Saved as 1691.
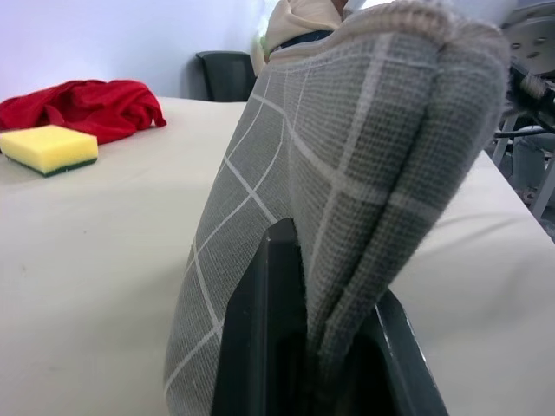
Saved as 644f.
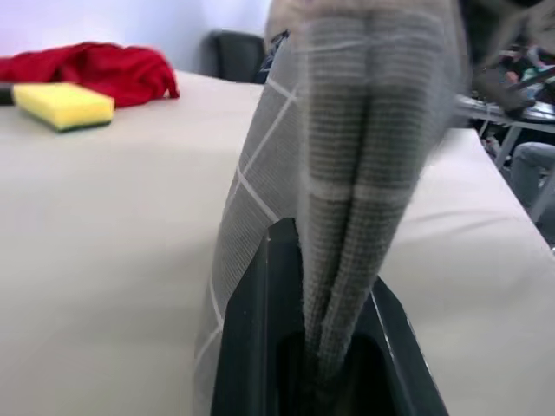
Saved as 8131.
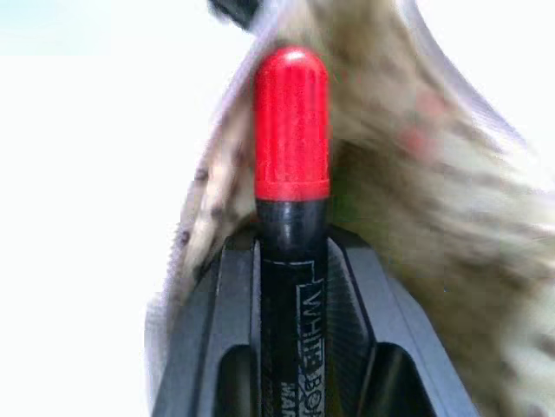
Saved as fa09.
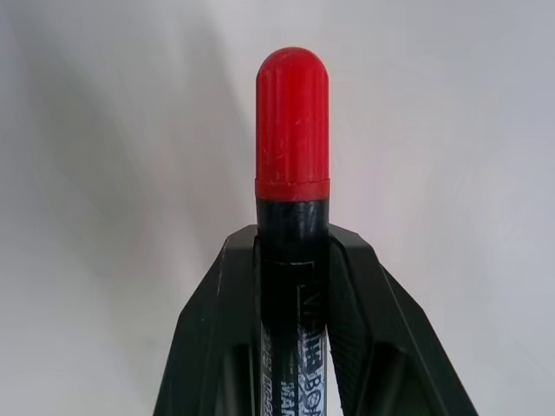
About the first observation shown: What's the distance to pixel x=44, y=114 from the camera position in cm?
49.5
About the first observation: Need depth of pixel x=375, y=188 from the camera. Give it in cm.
5.5
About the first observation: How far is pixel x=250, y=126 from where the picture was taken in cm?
15.0
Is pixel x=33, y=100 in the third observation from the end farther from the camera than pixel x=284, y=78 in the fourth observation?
yes
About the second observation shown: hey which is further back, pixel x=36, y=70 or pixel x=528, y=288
pixel x=36, y=70
